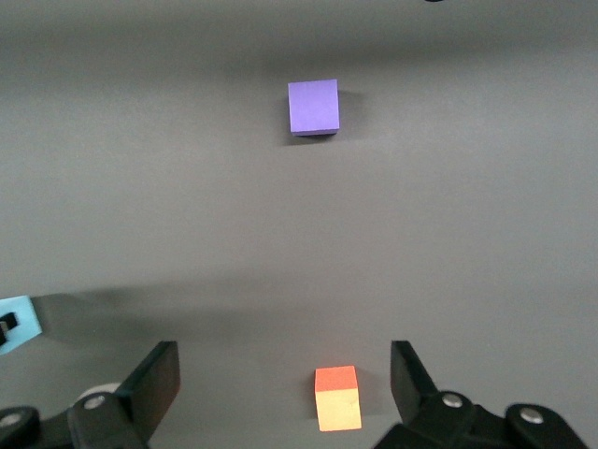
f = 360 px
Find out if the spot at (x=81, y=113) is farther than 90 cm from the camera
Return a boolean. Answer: false
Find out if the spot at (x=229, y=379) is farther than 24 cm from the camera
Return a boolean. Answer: true
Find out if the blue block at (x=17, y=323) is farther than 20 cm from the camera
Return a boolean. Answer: true
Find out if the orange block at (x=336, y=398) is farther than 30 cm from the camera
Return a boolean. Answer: true
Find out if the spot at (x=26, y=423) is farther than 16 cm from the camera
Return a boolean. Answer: false
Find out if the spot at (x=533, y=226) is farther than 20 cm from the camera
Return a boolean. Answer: true
